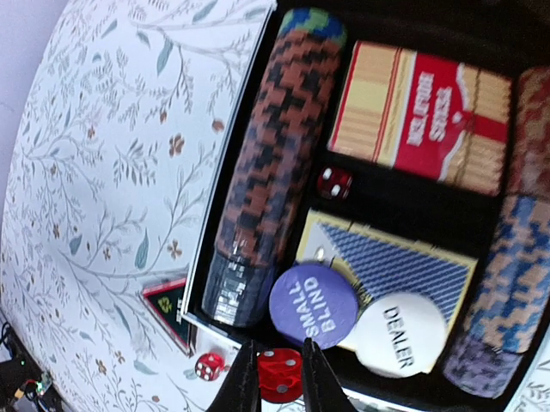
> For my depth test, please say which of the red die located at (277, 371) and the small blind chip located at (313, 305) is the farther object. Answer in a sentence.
Comparing how far the red die located at (277, 371) and the small blind chip located at (313, 305) are from the camera, the farther is the small blind chip.
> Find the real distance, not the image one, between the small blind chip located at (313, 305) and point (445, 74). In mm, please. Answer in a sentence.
The Euclidean distance from the small blind chip located at (313, 305) to point (445, 74) measures 138 mm.
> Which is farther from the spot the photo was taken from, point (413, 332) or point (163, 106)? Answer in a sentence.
Between point (163, 106) and point (413, 332), the one that lies farther from the camera is point (163, 106).
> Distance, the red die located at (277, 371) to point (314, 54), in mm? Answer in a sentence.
The direct distance between the red die located at (277, 371) and point (314, 54) works out to 138 mm.
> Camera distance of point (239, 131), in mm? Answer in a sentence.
The range from the camera to point (239, 131) is 157 mm.
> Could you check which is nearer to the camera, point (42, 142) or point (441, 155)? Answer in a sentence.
Between point (42, 142) and point (441, 155), the one that comes first in depth is point (441, 155).
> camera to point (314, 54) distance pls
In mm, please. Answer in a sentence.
Point (314, 54) has a depth from the camera of 134 mm.
